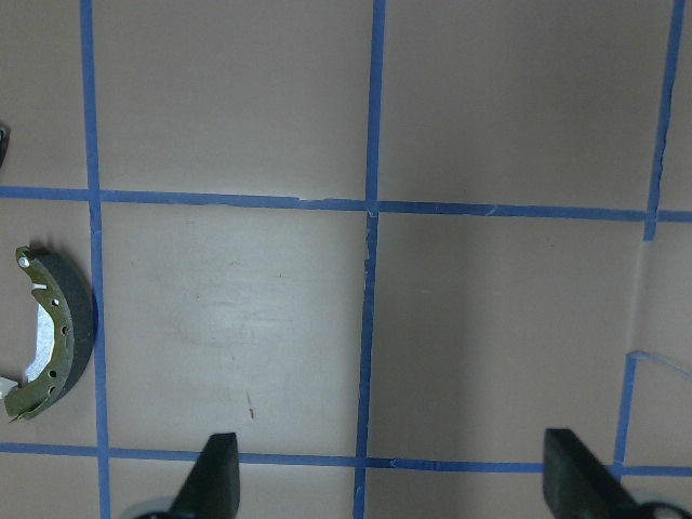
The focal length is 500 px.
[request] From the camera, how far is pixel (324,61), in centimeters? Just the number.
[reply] 41.5
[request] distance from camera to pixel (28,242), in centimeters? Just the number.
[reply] 44.0
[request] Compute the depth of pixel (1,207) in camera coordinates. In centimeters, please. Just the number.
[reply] 43.5
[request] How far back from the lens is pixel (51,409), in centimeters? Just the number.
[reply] 46.3
